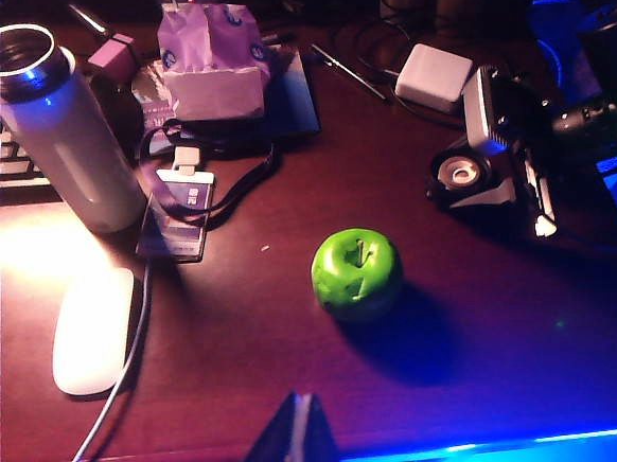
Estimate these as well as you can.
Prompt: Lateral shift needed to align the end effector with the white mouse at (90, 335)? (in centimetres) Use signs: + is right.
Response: -21.3

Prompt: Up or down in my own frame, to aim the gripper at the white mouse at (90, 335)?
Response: down

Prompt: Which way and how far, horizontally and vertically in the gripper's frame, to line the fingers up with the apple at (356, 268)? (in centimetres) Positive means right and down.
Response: (+1.4, +15.7)

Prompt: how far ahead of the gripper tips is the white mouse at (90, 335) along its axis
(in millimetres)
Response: 243

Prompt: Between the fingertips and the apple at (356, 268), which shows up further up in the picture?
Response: the apple at (356, 268)

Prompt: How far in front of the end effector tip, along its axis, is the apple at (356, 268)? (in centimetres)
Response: 26.0

